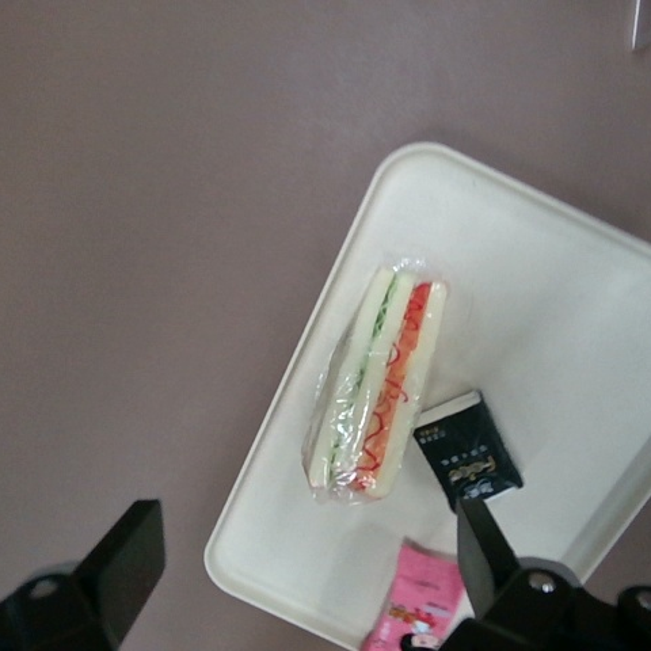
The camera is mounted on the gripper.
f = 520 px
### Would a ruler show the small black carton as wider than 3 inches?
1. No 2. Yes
1

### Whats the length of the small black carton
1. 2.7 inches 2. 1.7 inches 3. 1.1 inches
1

